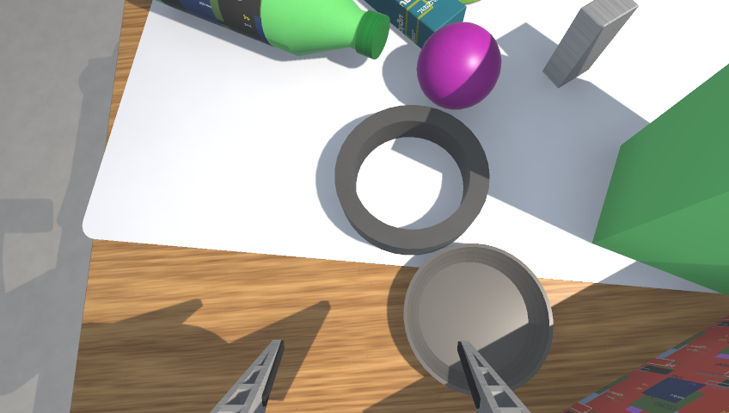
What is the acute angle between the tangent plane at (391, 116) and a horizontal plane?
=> 0 deg
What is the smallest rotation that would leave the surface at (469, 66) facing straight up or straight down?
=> 37 deg
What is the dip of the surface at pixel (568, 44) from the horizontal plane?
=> 90 deg
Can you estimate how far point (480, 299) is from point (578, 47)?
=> 18 centimetres
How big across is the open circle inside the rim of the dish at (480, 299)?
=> 8 centimetres
